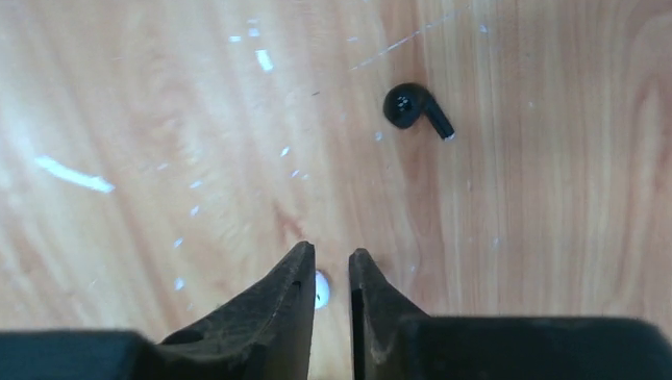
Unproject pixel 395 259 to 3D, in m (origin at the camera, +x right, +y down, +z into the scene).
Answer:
(0.029, 0.034, 0.214)

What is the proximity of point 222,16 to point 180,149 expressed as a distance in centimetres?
6.0

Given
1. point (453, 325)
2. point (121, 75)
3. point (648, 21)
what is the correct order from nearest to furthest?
point (453, 325), point (648, 21), point (121, 75)

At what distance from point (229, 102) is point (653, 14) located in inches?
6.37

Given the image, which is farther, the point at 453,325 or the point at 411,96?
the point at 411,96

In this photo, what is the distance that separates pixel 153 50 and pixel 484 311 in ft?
0.627

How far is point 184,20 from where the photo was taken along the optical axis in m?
0.173

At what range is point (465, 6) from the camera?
6.33 inches

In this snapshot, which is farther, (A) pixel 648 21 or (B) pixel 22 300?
(B) pixel 22 300

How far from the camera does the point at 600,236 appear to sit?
0.198 m

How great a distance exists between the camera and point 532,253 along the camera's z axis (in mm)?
205

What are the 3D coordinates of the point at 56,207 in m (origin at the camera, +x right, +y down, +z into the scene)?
(-0.135, 0.009, 0.218)

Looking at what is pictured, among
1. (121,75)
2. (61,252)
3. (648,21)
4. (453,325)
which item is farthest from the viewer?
(61,252)

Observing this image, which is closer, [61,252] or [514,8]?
[514,8]

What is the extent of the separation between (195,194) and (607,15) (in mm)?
182

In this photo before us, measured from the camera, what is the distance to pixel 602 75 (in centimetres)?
16.7

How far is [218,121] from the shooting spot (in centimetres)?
19.0

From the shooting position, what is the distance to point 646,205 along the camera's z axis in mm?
189

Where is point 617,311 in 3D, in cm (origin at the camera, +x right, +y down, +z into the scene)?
(14.0, 6.1, 21.6)

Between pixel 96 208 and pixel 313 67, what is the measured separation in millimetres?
127

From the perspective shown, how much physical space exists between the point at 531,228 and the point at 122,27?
0.626 ft

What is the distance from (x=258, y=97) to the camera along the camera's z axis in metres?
0.184

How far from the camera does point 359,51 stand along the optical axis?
0.563 ft
